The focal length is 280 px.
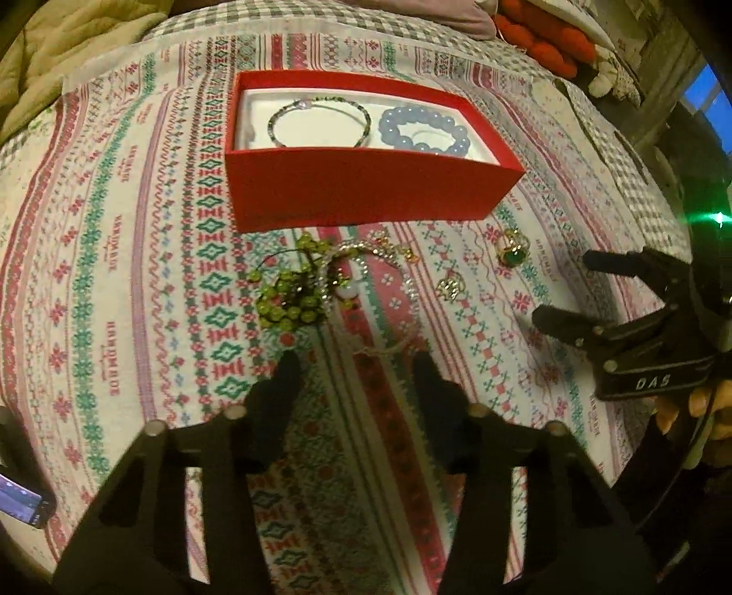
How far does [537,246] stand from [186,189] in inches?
10.52

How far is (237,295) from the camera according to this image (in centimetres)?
13.3

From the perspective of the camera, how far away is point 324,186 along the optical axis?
0.132m

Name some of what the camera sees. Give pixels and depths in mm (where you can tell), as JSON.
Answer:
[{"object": "clear crystal bracelet", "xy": [366, 293]}, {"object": "small gold ring", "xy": [451, 285]}, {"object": "red box", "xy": [366, 190], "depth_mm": 141}, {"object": "blue bead bracelet", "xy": [422, 130]}, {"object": "thin beaded bracelet", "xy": [320, 121]}, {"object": "green-stone gold ring", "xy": [513, 249]}]

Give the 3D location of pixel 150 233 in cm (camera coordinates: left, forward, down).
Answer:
(11.9, 13.1, -3.2)

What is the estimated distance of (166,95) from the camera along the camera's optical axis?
0.178m

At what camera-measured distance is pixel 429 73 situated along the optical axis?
310mm

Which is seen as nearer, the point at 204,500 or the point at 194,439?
the point at 204,500

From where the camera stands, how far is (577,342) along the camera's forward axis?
0.113m

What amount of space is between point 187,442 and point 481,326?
0.161 metres

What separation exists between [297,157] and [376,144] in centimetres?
5.9

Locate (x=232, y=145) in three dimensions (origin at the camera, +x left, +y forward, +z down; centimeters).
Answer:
(5.5, 10.6, -6.4)

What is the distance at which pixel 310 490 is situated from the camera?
0.328 ft

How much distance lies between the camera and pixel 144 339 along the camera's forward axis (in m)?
0.113

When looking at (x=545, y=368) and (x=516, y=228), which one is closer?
(x=545, y=368)

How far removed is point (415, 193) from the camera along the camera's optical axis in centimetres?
15.3

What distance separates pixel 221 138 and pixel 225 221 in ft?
0.265

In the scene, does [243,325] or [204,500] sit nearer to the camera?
[204,500]
